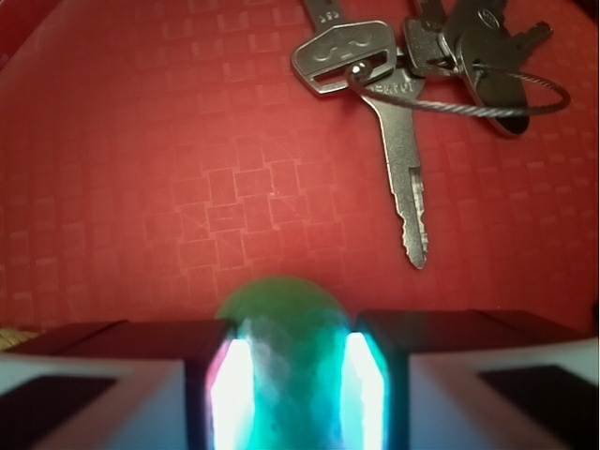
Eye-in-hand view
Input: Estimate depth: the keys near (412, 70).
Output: Along the camera's viewing axis, the keys near (412, 70) is 9.4 centimetres out.
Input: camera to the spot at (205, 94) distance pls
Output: From the lens, the spot at (205, 94) is about 9.4 centimetres away.
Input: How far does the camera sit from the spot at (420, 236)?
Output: The spot at (420, 236) sits 9.3 centimetres from the camera.
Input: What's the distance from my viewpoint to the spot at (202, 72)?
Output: The spot at (202, 72) has a depth from the camera of 9.4 centimetres.
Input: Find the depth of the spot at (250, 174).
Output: Along the camera's viewing axis, the spot at (250, 174) is 9.3 centimetres out.
